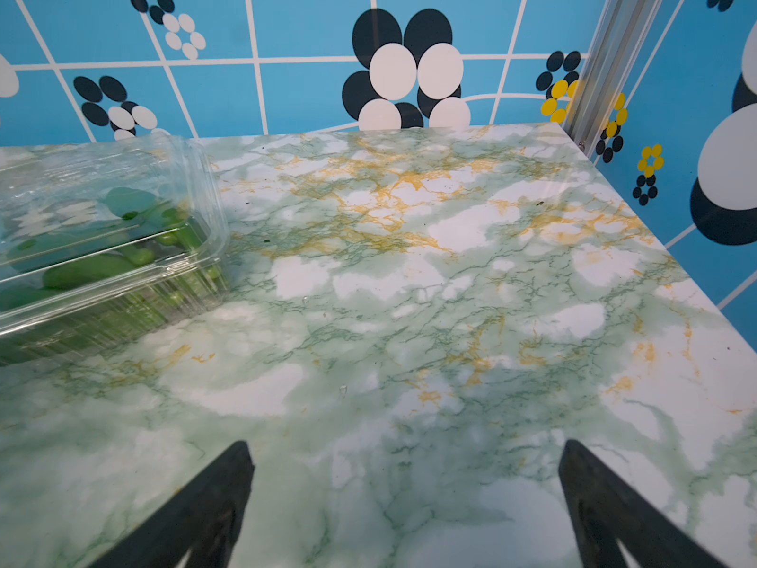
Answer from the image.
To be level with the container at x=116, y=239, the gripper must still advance 12.2 cm.
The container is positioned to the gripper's left.
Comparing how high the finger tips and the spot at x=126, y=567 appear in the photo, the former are higher.
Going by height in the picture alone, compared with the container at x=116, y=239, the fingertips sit lower.
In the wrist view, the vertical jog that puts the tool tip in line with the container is 2.0 cm up.
